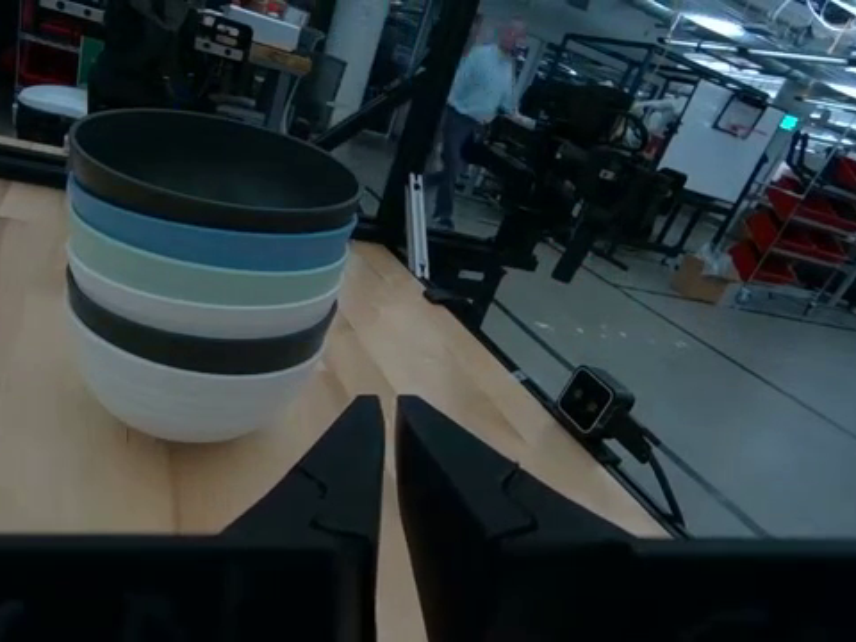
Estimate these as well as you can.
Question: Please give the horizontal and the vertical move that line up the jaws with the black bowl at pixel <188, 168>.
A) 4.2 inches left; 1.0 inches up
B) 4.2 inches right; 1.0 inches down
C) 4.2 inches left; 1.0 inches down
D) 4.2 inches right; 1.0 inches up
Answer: A

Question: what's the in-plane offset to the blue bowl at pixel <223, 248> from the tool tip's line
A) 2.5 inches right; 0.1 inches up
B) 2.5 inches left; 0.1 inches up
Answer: B

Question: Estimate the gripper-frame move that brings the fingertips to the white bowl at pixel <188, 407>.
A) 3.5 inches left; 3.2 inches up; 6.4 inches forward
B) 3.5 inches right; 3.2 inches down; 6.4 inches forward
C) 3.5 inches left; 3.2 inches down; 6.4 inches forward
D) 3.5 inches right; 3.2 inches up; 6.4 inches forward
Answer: C

